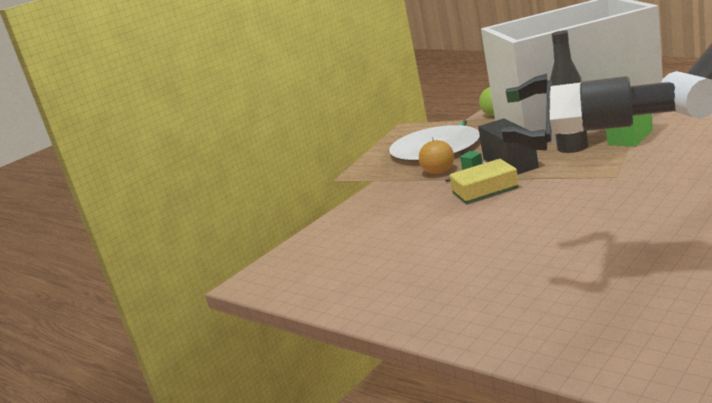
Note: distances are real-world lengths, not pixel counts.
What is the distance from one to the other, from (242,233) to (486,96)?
25.27 inches

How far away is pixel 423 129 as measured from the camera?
1.737m

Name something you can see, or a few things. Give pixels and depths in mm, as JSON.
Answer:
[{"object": "plate", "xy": [443, 133], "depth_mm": 1706}, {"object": "cube", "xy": [470, 159], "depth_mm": 1469}]

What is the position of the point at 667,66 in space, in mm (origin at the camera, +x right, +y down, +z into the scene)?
(1662, -718, 3990)

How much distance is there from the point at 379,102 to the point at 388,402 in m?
0.785

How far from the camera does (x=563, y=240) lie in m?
1.150

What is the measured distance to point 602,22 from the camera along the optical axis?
1464mm

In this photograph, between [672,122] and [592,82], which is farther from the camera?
[672,122]

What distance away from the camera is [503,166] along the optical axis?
136.9cm

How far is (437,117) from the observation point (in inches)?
159.53

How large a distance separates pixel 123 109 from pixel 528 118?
0.795m

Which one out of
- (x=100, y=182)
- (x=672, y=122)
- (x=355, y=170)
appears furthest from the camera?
(x=355, y=170)

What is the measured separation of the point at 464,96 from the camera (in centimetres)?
431.5

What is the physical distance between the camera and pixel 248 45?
1640mm

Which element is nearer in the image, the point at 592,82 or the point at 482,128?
the point at 592,82

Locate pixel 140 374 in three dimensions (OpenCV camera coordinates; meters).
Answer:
(-0.668, 0.537, 2.321)

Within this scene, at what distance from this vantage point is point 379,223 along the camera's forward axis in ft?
4.444

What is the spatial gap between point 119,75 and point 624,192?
93.5 centimetres
